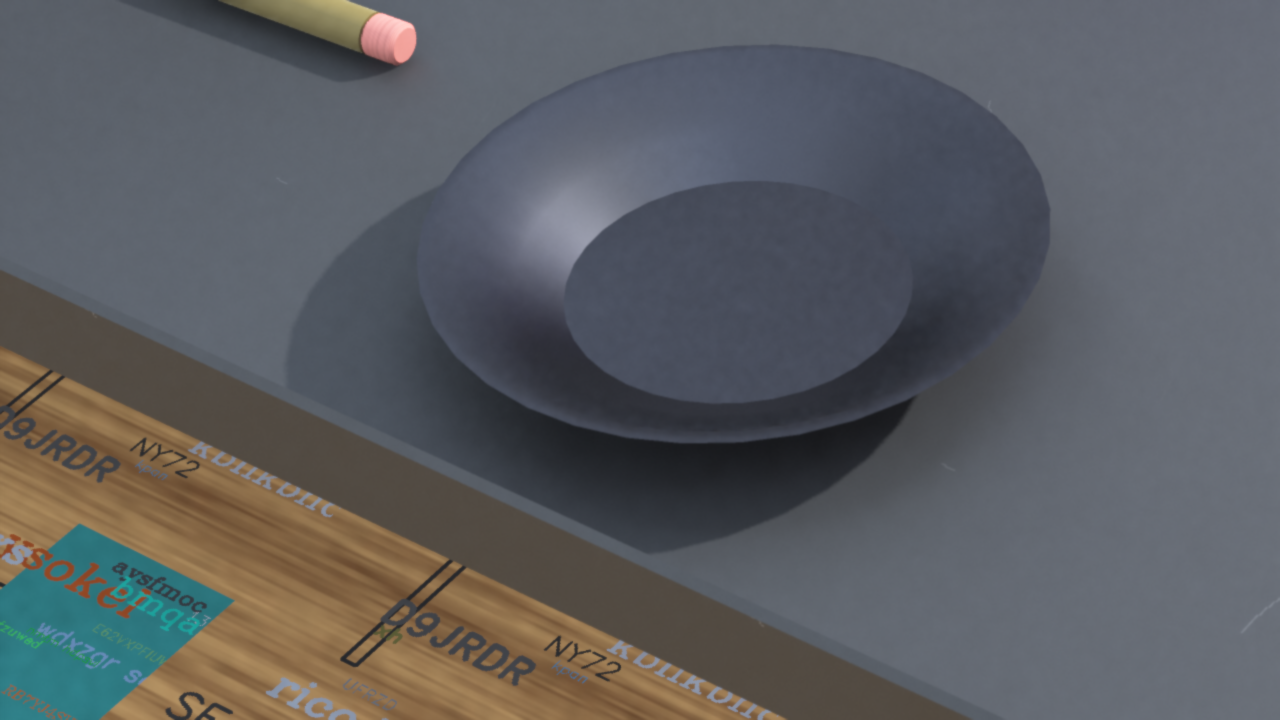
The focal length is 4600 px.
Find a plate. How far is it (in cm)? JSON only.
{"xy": [733, 243], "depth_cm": 103.6}
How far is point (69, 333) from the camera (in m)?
1.06
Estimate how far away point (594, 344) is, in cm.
101.3
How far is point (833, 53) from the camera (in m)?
1.06
